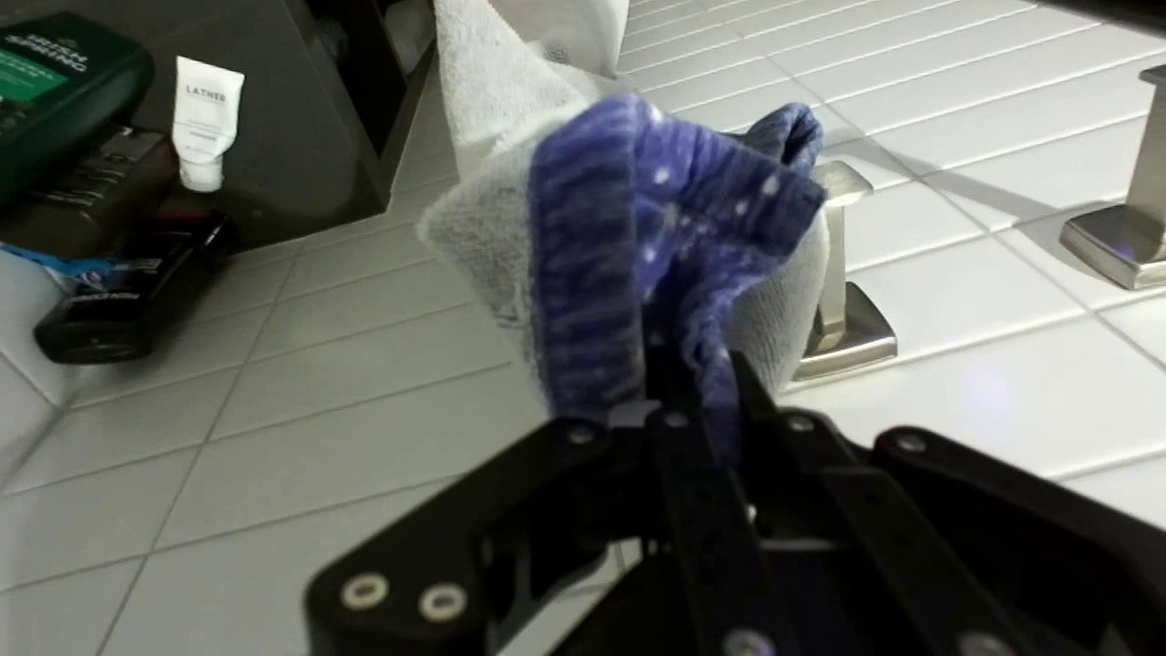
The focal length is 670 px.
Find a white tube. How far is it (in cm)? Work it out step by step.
Position in the image: (208, 122)
Edge pixels: (194, 191), (210, 65)
Size in the image = sqrt((210 - 194)^2 + (191 - 65)^2) = 127 px
Real size: about 9.9 cm
Depth = focal length * real size / size in the image = 670 * 9.9 / 127 = 52.2 cm
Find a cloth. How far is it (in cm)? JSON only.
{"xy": [587, 256], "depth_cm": 13.7}
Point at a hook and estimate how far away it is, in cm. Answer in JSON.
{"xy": [843, 310], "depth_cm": 29.8}
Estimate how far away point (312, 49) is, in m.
0.525
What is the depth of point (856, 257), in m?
0.366
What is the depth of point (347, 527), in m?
0.307
